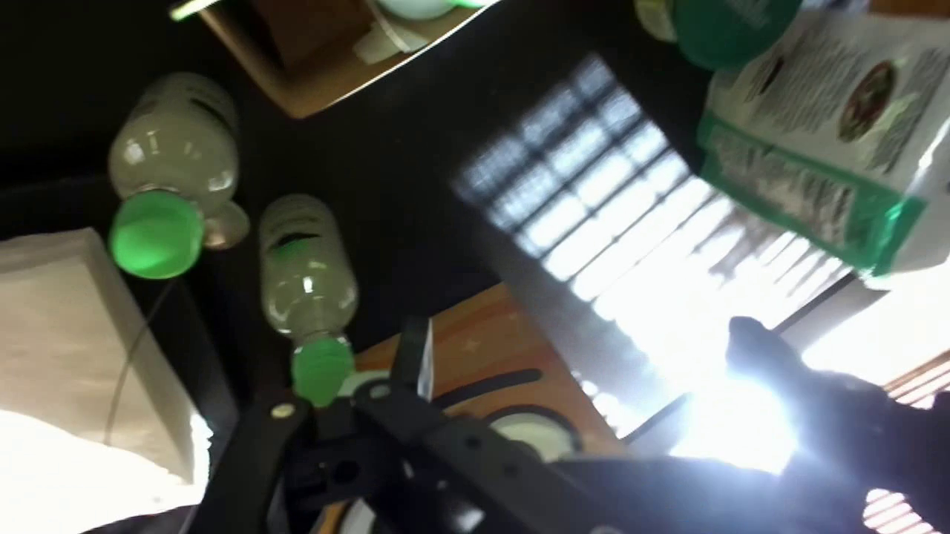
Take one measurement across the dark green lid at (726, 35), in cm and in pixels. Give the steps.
True size ≈ 6.6 cm
Opposite edges: (676, 35), (781, 35)
Apparent size = 781 − 676 = 105 px
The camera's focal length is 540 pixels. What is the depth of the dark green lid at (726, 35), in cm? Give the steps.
Depth = focal length × true size ÷ apparent size = 540 × 6.6 ÷ 105 = 33.9 cm
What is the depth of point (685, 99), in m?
0.42
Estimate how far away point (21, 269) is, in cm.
24.7
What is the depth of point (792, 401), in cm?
12.7
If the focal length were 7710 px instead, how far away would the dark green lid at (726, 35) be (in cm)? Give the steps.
Depth = focal length × true size ÷ apparent size = 7710 × 6.6 ÷ 105 = 484.6 cm
